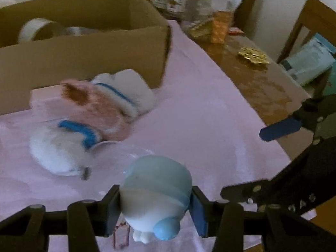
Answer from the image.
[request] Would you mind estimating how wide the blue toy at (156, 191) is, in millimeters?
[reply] 39 millimeters
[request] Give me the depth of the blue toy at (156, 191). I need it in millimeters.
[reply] 124 millimeters
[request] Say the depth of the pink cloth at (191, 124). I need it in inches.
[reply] 12.5 inches
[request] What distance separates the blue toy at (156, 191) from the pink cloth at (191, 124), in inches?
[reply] 8.0 inches
